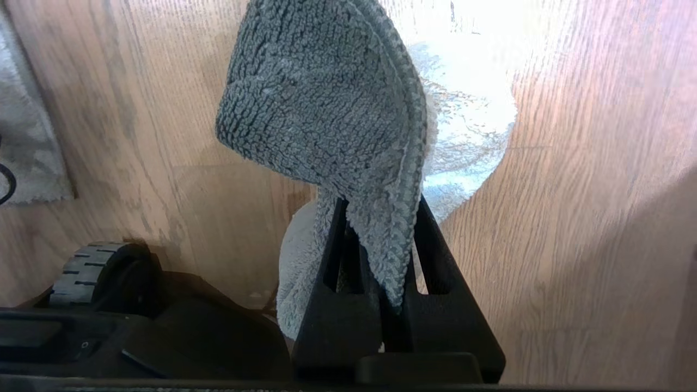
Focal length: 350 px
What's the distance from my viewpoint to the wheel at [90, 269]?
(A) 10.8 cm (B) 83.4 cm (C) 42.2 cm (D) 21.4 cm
C
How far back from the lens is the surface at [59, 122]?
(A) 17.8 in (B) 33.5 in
A
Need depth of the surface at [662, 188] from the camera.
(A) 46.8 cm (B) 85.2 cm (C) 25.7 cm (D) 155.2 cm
A
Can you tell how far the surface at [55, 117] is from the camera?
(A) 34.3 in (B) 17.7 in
B
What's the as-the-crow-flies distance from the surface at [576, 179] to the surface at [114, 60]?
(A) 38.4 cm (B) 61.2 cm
B
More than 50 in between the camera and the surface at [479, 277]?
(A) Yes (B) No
B
